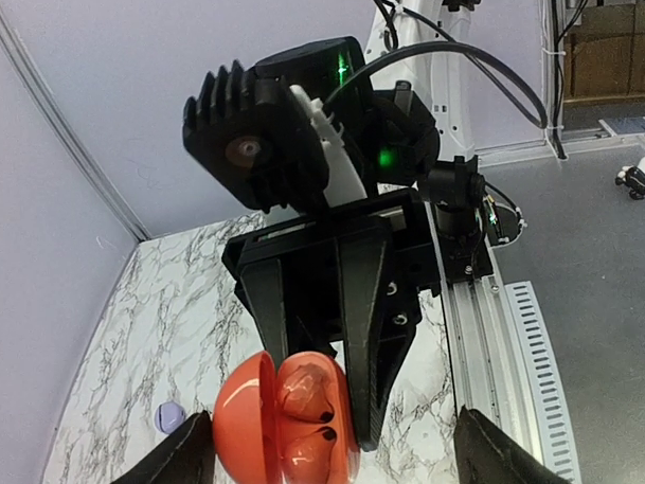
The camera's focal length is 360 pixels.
Ranking the point at x=391, y=316 and the point at x=467, y=216 by distance from the camera, which comes out farther? Answer: the point at x=467, y=216
How much distance lies between the point at x=246, y=257 and the point at x=386, y=236, point to point in metres? Answer: 0.063 metres
Estimate how far from the lens the point at x=132, y=201 is. Give it in metres. Answer: 0.835 metres
